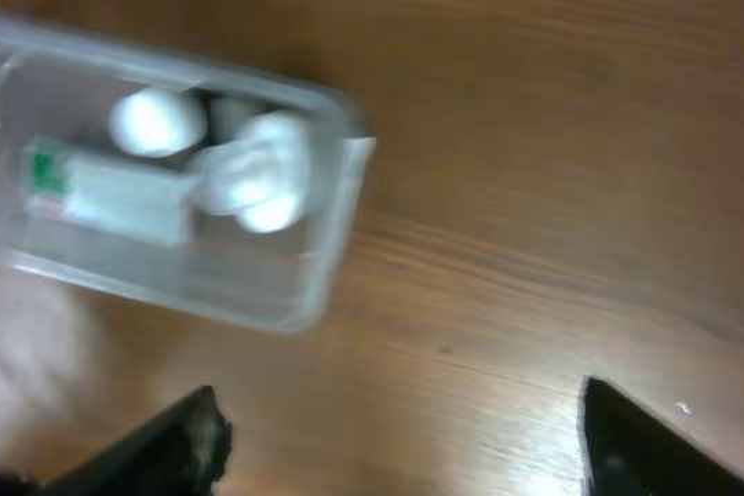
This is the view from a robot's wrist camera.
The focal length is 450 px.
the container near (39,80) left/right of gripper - Left.
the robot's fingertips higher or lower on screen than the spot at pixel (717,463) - Higher.
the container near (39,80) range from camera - 35 cm.
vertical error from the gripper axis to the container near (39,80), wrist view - Up by 5 cm.
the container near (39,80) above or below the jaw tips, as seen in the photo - Above.
